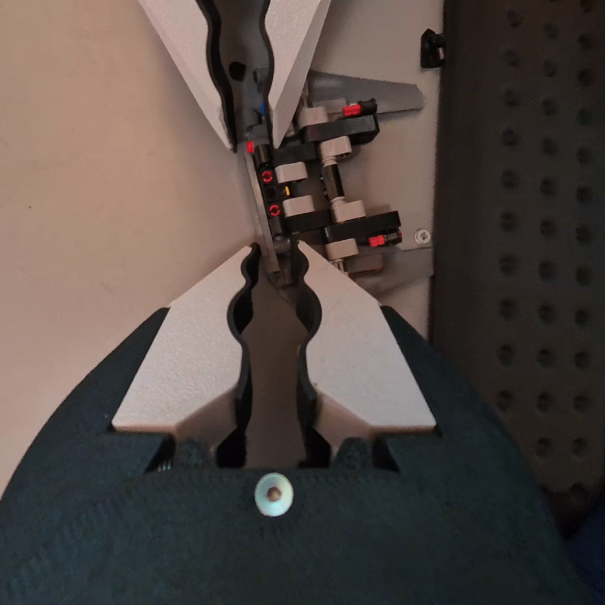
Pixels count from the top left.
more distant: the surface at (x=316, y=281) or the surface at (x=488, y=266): surface at (x=488, y=266)
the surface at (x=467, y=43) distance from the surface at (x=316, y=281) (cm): 16.6
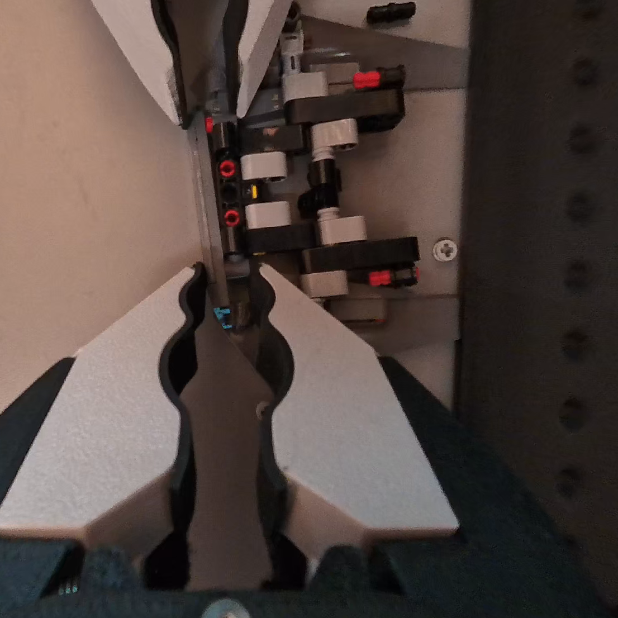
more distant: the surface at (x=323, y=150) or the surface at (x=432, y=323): surface at (x=432, y=323)
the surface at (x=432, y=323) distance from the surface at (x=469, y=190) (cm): 4.9
